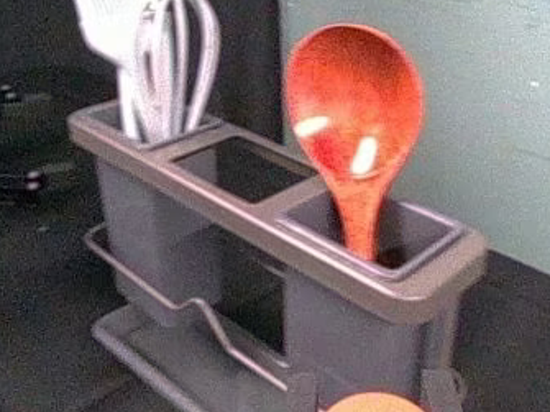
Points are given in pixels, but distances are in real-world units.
[request] Now find how far the spot at (137,338) is from the spot at (291,160). Reply in plain English.
[reply] Estimated: 7.3 inches.
[request] camera distance: the spot at (137,338) less than the spot at (498,107)? (yes/no)
[reply] Yes
[request] What's the camera's distance to the spot at (69,386)? Reply in plain English.
[reply] 16.4 inches, roughly.
[request] distance camera the spot at (173,376)
Reply in plain English.
[reply] I'd estimate 16.3 inches.
